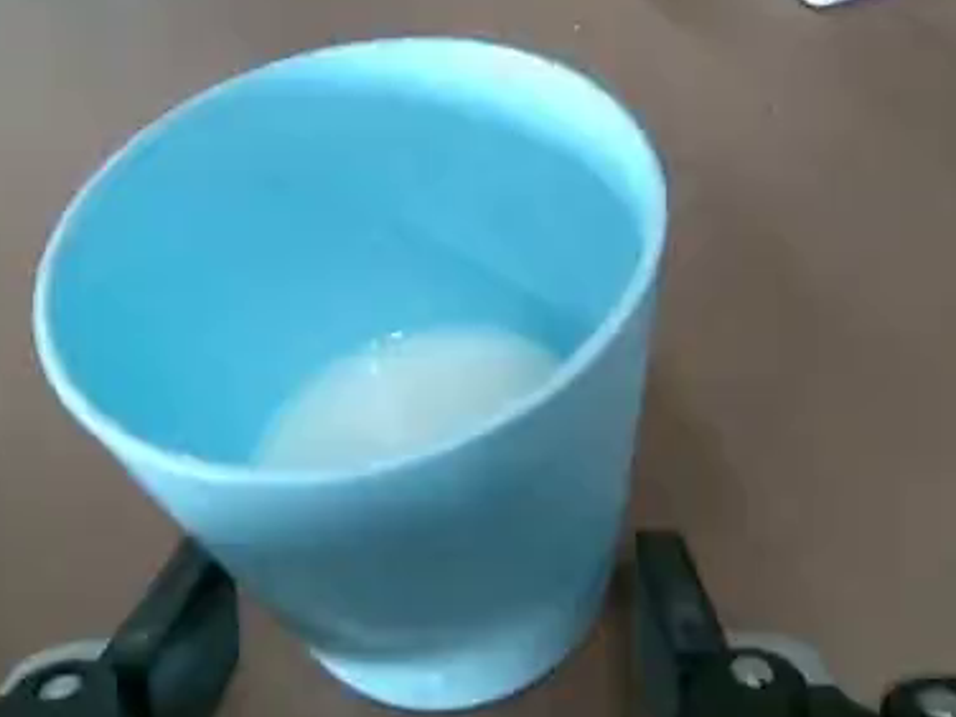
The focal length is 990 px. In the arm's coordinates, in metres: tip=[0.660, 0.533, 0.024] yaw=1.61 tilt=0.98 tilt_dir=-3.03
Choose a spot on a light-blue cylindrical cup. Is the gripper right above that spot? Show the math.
Light-blue cylindrical cup: pixel (377, 191)
Going straight down, the gripper lands at: (460, 616)
Offset right in the picture ~ -0.005 m
Offset up in the picture ~ 0.041 m
Picture right, in the arm's axes = (cos(yaw), sin(yaw)) = (cos(1.61), sin(1.61)) = (-0.039, 0.999)
Picture up, in the arm's axes = (-sin(yaw), cos(yaw)) = (-0.999, -0.039)
Move = offset right * picture right + offset up * picture up = -0.005 * (-0.039, 0.999) + 0.041 * (-0.999, -0.039) = (-0.041, -0.007) m
New position = tip + move = (0.660, 0.533) + (-0.041, -0.007) = (0.619, 0.526) m
Length of the move = sqrt((-0.041)**2 + (-0.007)**2) = 0.042 m
Lined up (within 0.02 m)? 0.042 >= 0.02, so no
